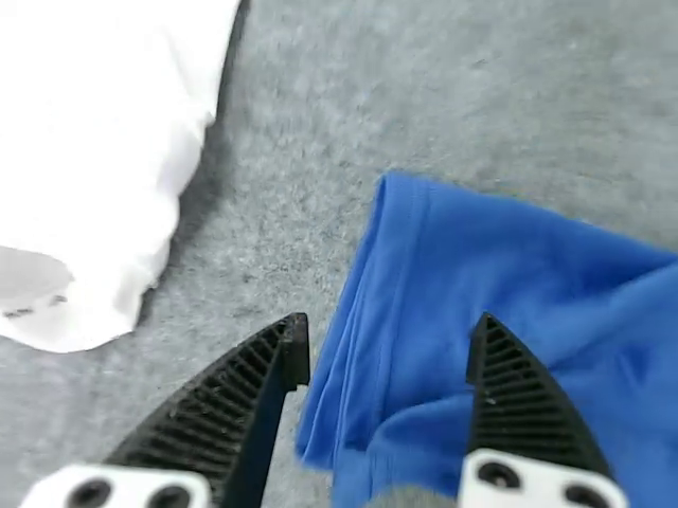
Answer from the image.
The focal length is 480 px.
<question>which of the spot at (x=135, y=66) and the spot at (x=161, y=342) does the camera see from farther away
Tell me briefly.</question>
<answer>The spot at (x=161, y=342) is the more distant one.</answer>
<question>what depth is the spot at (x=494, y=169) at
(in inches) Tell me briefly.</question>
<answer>It's roughly 7.8 inches from the lens.</answer>
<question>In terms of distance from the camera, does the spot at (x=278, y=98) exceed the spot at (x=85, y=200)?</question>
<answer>Yes.</answer>
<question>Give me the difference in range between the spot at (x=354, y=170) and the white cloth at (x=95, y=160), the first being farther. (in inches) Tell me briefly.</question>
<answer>1.4 inches farther.</answer>
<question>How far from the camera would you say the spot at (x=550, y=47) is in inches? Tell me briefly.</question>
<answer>About 7.6 inches from the camera.</answer>
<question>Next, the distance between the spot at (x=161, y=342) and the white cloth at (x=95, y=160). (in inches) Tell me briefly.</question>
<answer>Roughly 3.1 inches.</answer>
